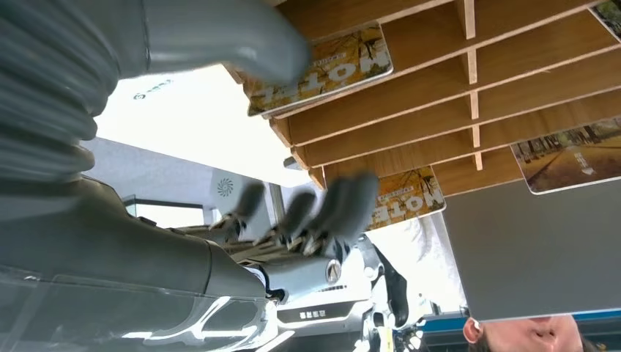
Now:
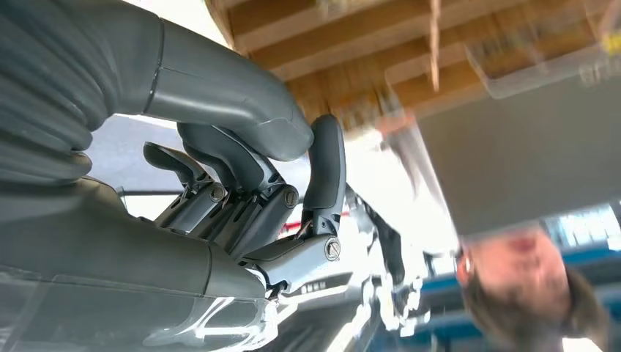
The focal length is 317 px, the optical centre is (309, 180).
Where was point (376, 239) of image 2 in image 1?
[382, 276]
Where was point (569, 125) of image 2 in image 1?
[594, 211]
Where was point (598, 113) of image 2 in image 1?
out of view
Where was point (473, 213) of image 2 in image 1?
[488, 291]
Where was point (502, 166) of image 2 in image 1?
[521, 246]
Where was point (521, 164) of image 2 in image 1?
[540, 246]
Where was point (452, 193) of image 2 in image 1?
[467, 268]
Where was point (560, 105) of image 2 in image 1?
[585, 188]
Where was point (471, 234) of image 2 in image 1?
[484, 314]
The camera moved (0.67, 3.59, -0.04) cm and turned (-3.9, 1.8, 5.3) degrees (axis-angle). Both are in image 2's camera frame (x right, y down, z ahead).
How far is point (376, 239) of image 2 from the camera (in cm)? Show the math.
Same point in image 1: (382, 276)
Lens distortion: small
With the camera's turn undone = (382, 276) rotated by (3.9, -1.8, -5.3) degrees = (378, 246)
Disparity in y = 246 - 239 = 7 px, too small to triangulate
Depth ≈ 191.7 cm
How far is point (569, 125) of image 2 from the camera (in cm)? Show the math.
Same point in image 1: (594, 211)
Lens distortion: small
With the camera's turn undone = (594, 211) rotated by (3.9, -1.8, -5.3) degrees = (577, 164)
Disparity in y = 164 - 125 = 39 px
Pixels from centre = 164 - 180 = -16 px
Depth = (focal length * move down - pixels from centre * move ahead) / disparity = (317 * 3.59 - (-16) * (-0.04)) / 39 = (1138.03 - 0.64) / 39 = 1137.39 / 39 = 29.2 cm
